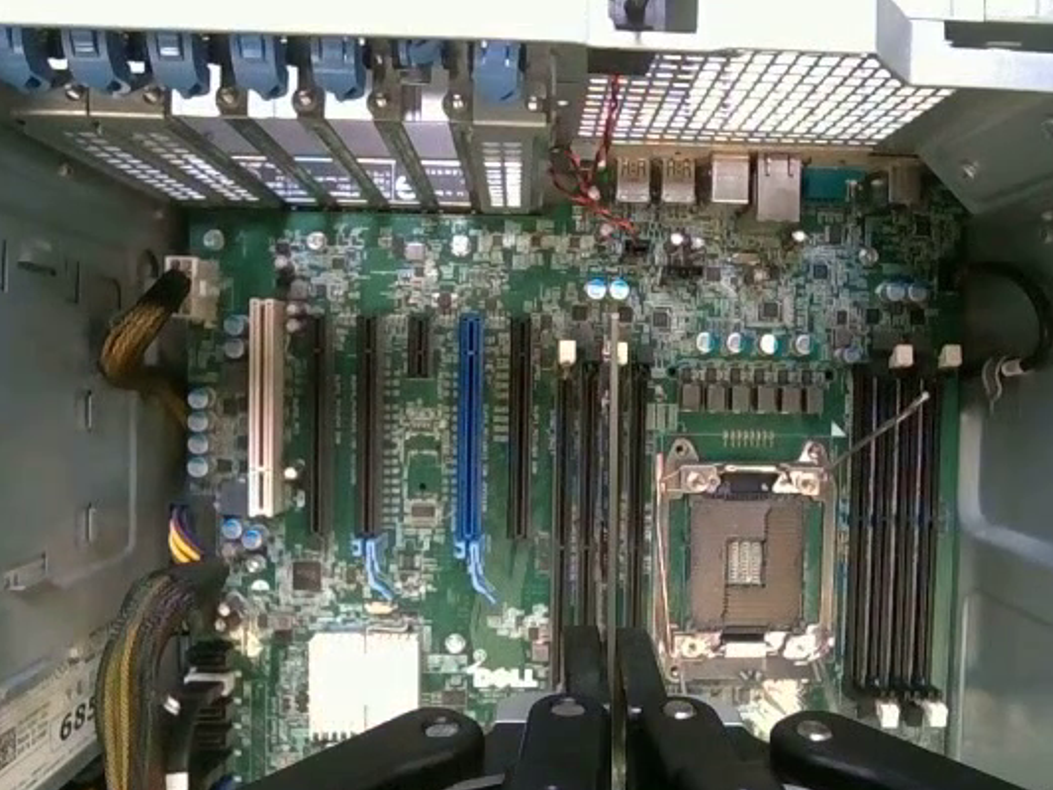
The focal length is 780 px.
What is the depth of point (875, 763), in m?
0.09
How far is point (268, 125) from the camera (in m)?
0.22
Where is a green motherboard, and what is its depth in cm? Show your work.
Position in the image: (375, 602)
Endpoints: (189, 498), (846, 450)
Apparent size = √((846 - 189)² + (498 - 450)²) = 659 px
Actual size ≈ 27.3 cm
Distance = focal length × actual size / apparent size = 780 × 27.3 / 659 = 32.3 cm
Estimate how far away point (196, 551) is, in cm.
28.0
